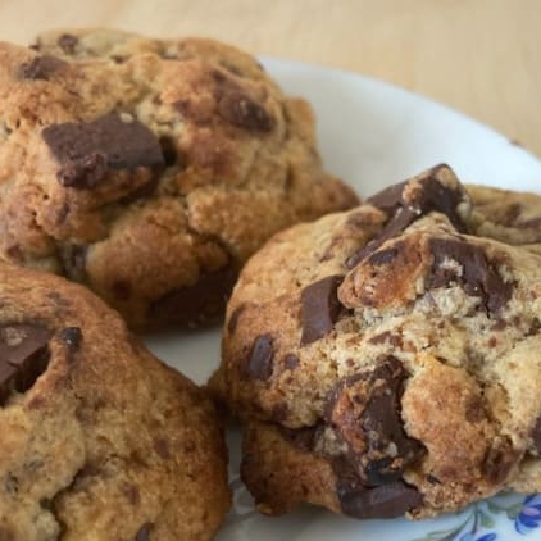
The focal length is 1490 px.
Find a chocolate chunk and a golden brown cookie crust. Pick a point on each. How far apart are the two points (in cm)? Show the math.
Chocolate chunk: pixel (373, 422), depth ≈ 24.3 cm
Golden brown cookie crust: pixel (449, 348), depth ≈ 24.9 cm
Difference in the image plane ≈ 1.7 cm
Depth difference = 24.9 - 24.3 = 0.6 cm
Total distance = √(difference in the image plane² + depth difference²) = √(1.7² + 0.6²) = 1.8 cm
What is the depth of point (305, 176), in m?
0.313
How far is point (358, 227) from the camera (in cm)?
27.3
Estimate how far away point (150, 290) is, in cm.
29.3
